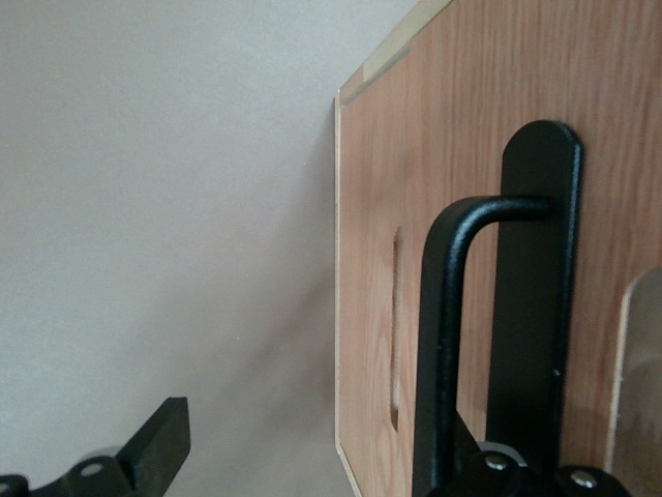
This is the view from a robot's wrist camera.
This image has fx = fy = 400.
Question: State the gripper-frame displacement from the fingertips to the handle located at x=445, y=331. (in inches) Answer in a sentence.
Answer: I'd say 2in right, 2in up and 2in back.

